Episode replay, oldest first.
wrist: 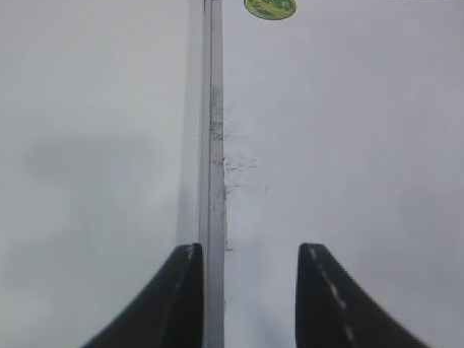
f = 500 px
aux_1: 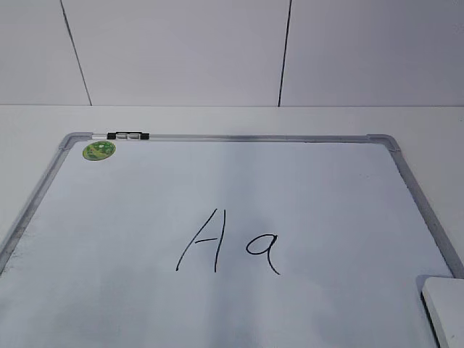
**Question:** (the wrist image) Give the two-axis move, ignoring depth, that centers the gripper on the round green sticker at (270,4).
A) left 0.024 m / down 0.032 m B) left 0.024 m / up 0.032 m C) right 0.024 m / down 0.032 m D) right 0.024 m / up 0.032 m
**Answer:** D) right 0.024 m / up 0.032 m

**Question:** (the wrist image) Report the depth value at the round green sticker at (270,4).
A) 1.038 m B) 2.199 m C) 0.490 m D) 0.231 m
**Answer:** C) 0.490 m

